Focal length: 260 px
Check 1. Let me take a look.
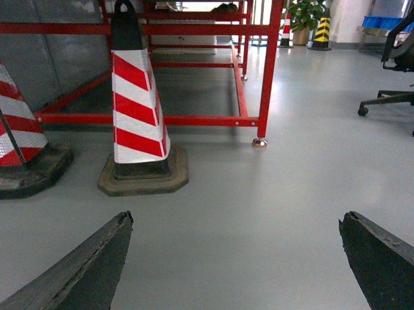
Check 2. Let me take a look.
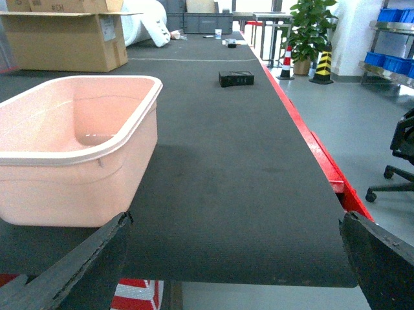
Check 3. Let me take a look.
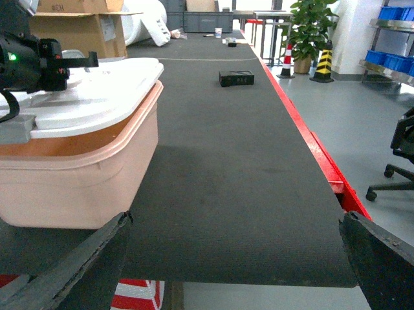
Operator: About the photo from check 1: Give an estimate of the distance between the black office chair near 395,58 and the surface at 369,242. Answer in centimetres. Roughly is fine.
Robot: They're about 189 centimeters apart.
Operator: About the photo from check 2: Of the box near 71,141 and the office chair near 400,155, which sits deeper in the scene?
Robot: The office chair is more distant.
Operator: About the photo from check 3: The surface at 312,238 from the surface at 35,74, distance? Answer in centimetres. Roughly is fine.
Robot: The distance is about 42 centimeters.
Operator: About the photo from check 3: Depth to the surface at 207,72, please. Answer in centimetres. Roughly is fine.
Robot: Around 126 centimeters.
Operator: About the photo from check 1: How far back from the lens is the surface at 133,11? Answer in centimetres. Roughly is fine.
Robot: Somewhere near 84 centimeters.
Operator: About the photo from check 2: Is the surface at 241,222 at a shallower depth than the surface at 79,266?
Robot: no
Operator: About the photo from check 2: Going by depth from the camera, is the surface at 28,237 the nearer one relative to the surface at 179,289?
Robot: yes
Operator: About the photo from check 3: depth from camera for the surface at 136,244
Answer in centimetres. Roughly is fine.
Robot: About 38 centimeters.
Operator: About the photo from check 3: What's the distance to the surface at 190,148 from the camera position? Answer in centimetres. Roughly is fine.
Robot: Depth: 61 centimeters.
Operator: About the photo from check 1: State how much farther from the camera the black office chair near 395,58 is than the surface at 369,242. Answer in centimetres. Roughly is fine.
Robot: Just about 145 centimeters.
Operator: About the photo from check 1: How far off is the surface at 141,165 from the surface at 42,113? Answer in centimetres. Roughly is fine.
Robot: Roughly 74 centimeters.
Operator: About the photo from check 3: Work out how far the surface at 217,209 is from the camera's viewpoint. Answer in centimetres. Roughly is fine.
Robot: Looks like 43 centimeters.
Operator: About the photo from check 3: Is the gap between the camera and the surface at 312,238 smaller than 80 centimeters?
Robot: yes
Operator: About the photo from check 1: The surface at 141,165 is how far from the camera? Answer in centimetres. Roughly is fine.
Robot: 104 centimeters.
